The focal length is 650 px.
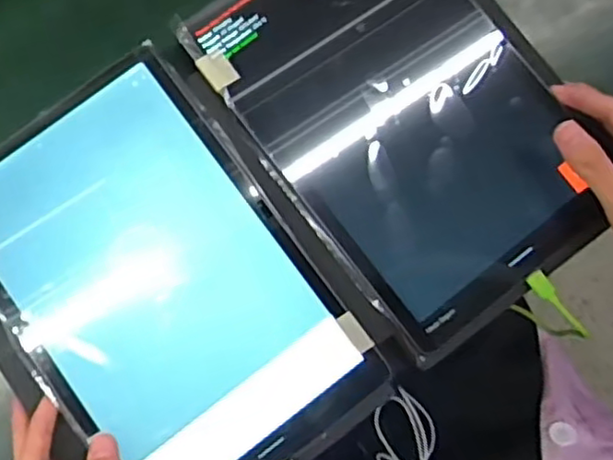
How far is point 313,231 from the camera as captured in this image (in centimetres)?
40.0

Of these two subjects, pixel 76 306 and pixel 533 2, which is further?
pixel 533 2

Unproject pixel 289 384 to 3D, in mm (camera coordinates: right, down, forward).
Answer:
(-11, 90, 402)

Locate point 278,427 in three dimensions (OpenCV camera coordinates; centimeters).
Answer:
(-1.7, 11.3, 39.7)

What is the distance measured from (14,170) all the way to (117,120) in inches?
2.79

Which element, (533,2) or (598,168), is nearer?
(598,168)

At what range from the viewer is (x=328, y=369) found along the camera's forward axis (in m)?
0.400

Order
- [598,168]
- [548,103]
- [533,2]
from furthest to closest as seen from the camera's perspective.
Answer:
[533,2], [548,103], [598,168]

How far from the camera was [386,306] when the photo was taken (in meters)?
0.401

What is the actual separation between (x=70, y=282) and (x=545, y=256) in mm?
311

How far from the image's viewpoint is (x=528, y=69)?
0.416 m

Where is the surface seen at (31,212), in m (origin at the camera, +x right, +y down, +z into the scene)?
(-0.169, -0.011, 0.389)

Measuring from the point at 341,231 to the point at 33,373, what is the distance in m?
0.201

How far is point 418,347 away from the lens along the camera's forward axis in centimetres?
40.3

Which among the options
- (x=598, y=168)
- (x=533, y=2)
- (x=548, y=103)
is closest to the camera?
(x=598, y=168)

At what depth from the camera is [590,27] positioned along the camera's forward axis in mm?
471

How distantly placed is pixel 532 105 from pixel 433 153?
0.242 ft

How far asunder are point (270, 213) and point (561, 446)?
0.312m

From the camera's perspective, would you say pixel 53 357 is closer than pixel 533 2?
Yes

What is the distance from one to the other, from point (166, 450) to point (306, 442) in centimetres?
8.3

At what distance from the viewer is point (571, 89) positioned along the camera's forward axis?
1.344 ft

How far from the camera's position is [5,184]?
0.388m

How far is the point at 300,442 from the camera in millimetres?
399
